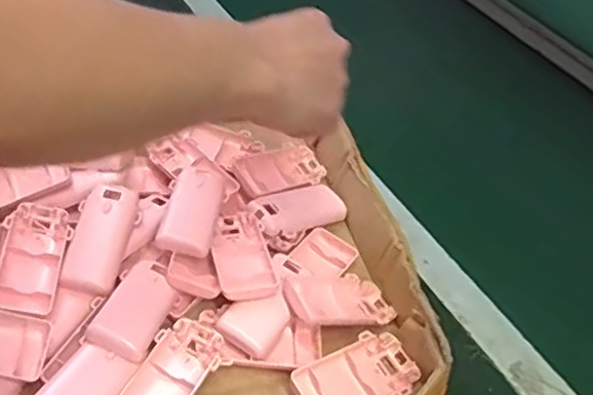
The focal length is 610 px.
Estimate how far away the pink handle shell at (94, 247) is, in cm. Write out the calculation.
Edge pixels: (117, 186), (83, 292)
True size ≈ 9.0 cm
Size in the image = √((117 − 83)² + (292 − 186)²) = 111 px
Distance = focal length × true size / size in the image = 610 × 9.0 / 111 = 49.5 cm
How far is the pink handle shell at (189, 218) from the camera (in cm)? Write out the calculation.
Edge pixels: (200, 169), (178, 253)
True size ≈ 7.4 cm
Size in the image = √((200 − 178)² + (253 − 169)²) = 87 px
Distance = focal length × true size / size in the image = 610 × 7.4 / 87 = 51.9 cm
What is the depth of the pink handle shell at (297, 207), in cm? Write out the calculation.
Edge pixels: (258, 220), (341, 200)
True size ≈ 7.6 cm
Size in the image = √((341 − 258)² + (220 − 200)²) = 85 px
Distance = focal length × true size / size in the image = 610 × 7.6 / 85 = 54.5 cm
